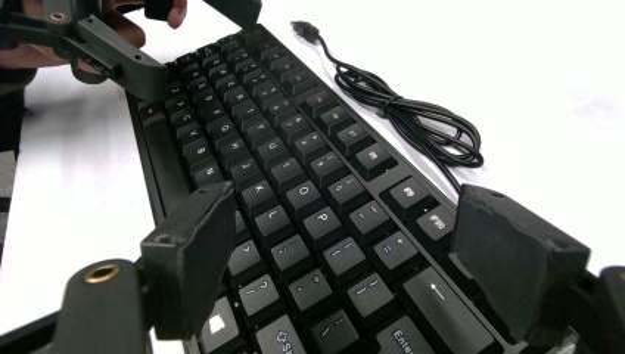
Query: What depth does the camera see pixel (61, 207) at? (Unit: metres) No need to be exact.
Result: 0.21 metres
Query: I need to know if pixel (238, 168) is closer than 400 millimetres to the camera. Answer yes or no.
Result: Yes
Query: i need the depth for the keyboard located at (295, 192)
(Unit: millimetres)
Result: 159 millimetres
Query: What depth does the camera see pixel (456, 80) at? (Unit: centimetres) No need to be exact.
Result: 23 centimetres
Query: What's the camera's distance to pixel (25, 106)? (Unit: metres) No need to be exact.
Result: 0.29 metres
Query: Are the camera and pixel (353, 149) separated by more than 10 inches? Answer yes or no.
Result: No
